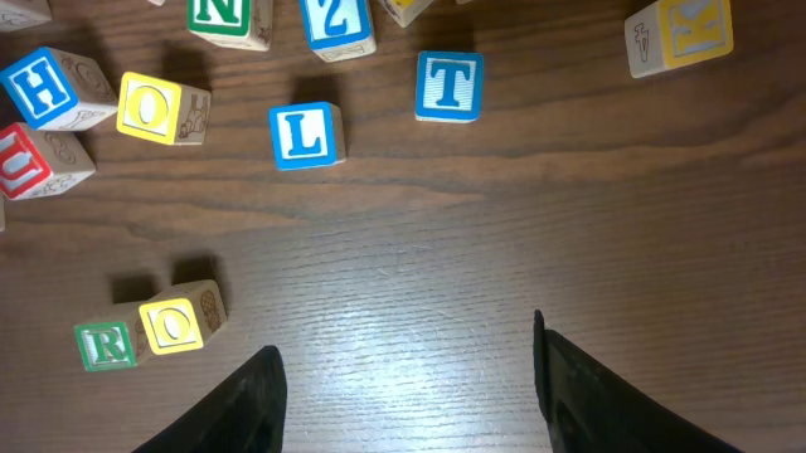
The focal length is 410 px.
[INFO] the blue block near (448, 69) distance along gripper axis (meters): 0.13
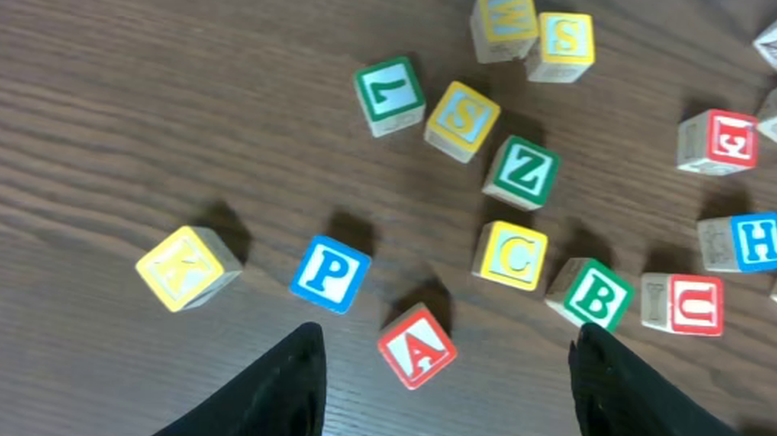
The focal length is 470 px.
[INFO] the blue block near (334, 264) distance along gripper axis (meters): 0.12
